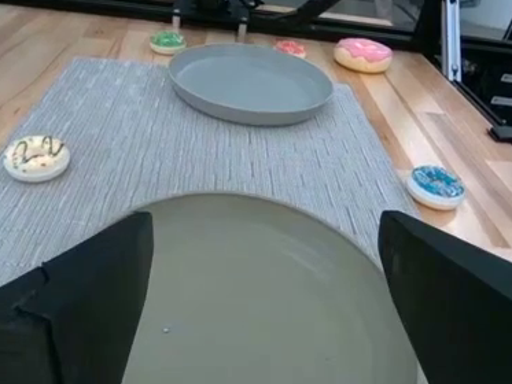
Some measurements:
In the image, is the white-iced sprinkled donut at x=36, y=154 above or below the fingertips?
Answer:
Above
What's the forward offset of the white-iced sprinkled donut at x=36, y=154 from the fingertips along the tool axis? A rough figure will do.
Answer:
9 inches
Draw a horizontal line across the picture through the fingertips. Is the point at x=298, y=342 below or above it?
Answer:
Below
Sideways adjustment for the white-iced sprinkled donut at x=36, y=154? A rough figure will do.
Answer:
Left: 7 inches
